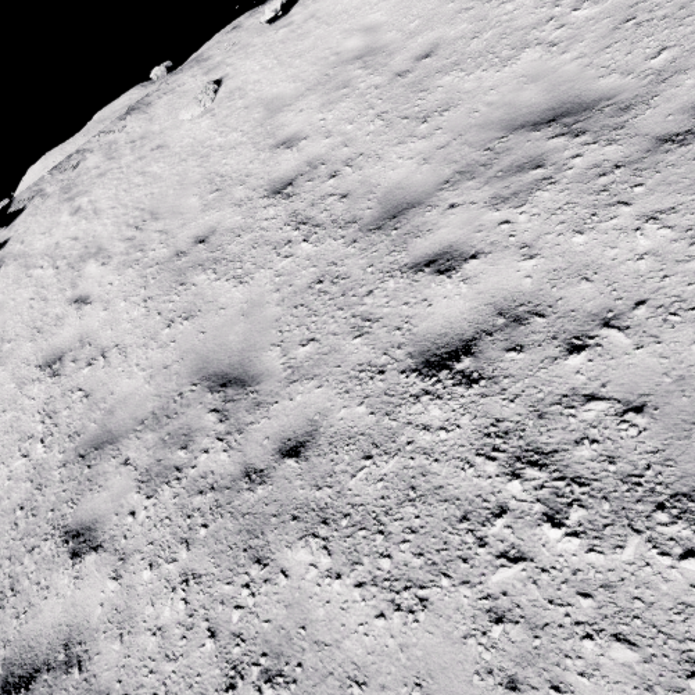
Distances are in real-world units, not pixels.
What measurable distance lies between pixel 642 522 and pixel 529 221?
2431mm

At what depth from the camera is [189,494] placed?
372 centimetres

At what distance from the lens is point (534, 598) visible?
83.6 inches

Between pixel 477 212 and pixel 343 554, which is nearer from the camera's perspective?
pixel 343 554

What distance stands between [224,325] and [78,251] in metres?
4.61

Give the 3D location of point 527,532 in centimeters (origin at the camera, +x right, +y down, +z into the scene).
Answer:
(94, 96, 232)

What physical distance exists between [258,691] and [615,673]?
1.84 metres

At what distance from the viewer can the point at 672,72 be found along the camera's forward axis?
3.84m

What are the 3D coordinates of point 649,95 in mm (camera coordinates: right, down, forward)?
(2567, -2144, 3818)

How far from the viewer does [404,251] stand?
431cm

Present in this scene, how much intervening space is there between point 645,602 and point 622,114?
12.5 feet

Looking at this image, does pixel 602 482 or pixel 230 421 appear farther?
pixel 230 421

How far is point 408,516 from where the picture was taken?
2.70 meters

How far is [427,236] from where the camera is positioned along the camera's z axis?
4256 millimetres

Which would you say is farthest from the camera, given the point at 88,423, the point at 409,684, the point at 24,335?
the point at 24,335

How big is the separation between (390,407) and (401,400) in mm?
97

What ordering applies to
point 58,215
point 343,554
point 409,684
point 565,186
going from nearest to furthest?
point 409,684 < point 343,554 < point 565,186 < point 58,215

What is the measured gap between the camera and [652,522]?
6.76 ft

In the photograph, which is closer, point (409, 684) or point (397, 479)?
point (409, 684)

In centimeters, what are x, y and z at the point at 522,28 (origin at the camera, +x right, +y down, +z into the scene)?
(217, -397, 558)

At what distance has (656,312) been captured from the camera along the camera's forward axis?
265 cm

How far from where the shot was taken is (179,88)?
11.0 metres

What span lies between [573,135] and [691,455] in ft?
10.2
